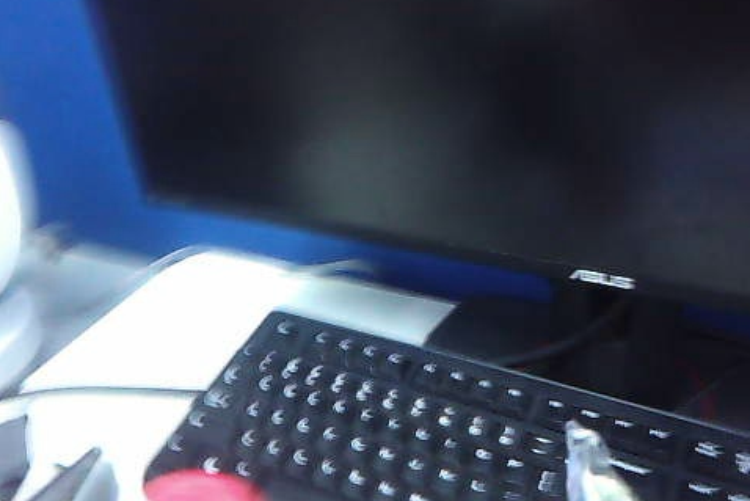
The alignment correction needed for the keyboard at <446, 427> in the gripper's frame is 2.6 cm to the right and 25.3 cm down.
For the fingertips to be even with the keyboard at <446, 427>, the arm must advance 21.0 cm.
